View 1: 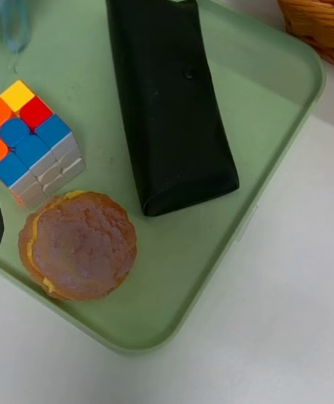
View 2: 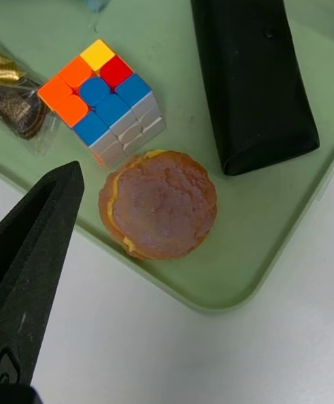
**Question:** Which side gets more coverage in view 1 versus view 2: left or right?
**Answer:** right

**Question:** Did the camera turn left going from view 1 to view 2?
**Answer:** yes

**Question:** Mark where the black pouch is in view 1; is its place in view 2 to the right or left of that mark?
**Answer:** right

